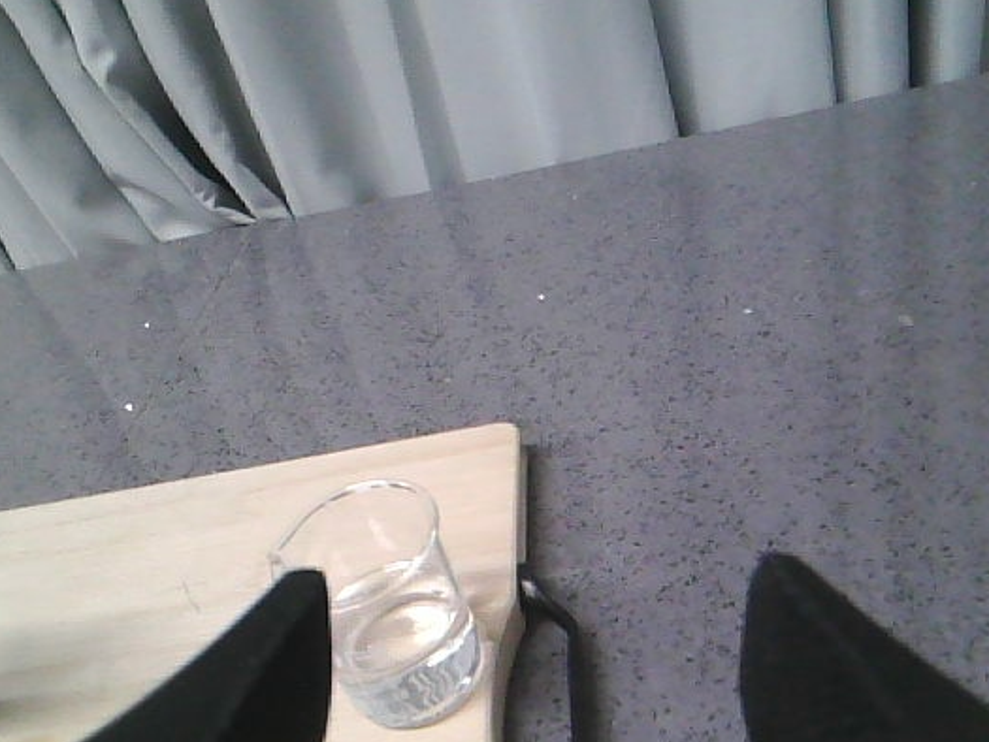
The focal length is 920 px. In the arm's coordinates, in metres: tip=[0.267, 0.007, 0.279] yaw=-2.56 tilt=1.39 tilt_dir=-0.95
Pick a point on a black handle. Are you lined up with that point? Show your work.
Black handle: pixel (579, 697)
Going straight down, the gripper lands: below the picture
Offset right in the picture ≈ -0.026 m
Offset up in the picture ≈ 0.108 m
Picture right, in the arm's axes = (cos(yaw), sin(yaw)) = (cos(-2.56), sin(-2.56)) = (-0.836, -0.549)
Picture up, in the arm's axes = (-sin(yaw), cos(yaw)) = (0.549, -0.836)
Move = offset right · picture right + offset up · picture up = -0.026 · (-0.836, -0.549) + 0.108 · (0.549, -0.836) = (0.081, -0.076) m
Goal = tip + move = (0.267, 0.007) + (0.081, -0.076) = (0.348, -0.069) m
Distance to move = √(0.081² + (-0.076)²) = 0.111 m
Lined up (within 0.02 m)? 0.111 ≥ 0.02, so no
